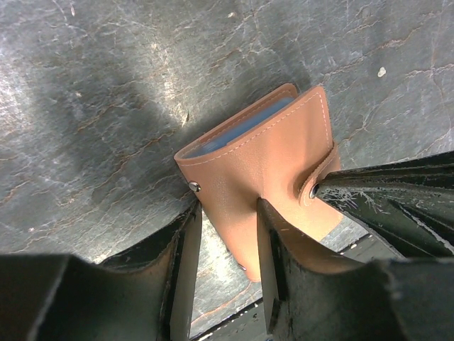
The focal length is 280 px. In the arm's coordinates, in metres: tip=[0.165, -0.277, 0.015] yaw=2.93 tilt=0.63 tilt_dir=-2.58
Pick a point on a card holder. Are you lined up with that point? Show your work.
Card holder: pixel (268, 154)
Where the gripper would land if lowered straight down: (227, 208)
Gap right in the picture ≈ 0.018 m
Gap up in the picture ≈ 0.031 m
Picture right, in the arm's axes = (cos(yaw), sin(yaw)) = (cos(2.93), sin(2.93)) = (-0.978, 0.210)
Picture up, in the arm's axes = (-sin(yaw), cos(yaw)) = (-0.210, -0.978)
Move = gap right × picture right + gap up × picture up = 0.018 × (-0.978, 0.210) + 0.031 × (-0.210, -0.978) = (-0.024, -0.027) m
Target = tip + move = (0.165, -0.277) + (-0.024, -0.027) = (0.141, -0.304) m
Length of the move = √((-0.024)² + (-0.027)²) = 0.036 m
Lined up (within 0.02 m)? 0.036 ≥ 0.02, so no
